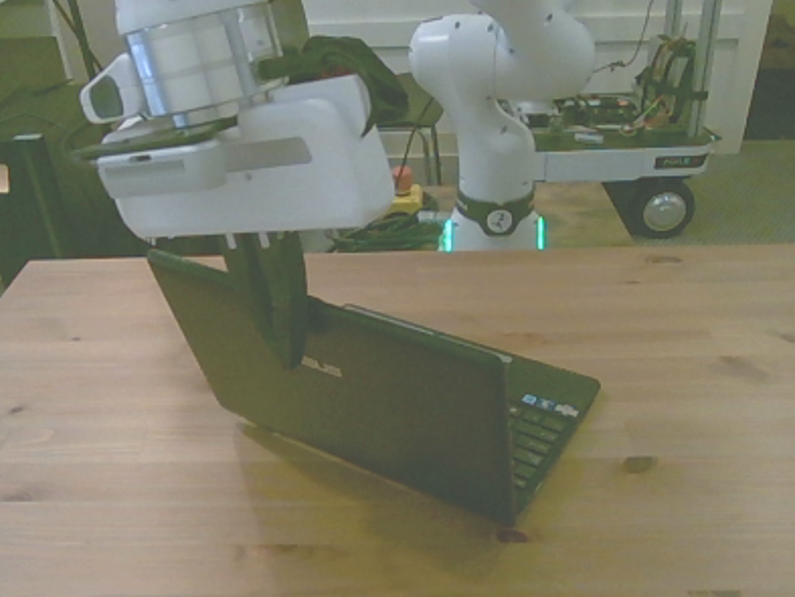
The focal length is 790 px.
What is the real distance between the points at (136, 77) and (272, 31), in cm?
7.9
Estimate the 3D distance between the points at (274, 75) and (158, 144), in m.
0.09
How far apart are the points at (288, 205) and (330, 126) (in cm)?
5.8
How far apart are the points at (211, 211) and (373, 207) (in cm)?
11.4
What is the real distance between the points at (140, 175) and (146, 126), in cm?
4.5
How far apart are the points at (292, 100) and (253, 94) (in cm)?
2.7
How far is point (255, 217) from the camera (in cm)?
46.4
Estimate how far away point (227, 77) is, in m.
0.42
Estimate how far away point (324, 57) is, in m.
0.41
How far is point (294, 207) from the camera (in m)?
0.45
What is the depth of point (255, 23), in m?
0.42
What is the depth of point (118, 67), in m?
0.44
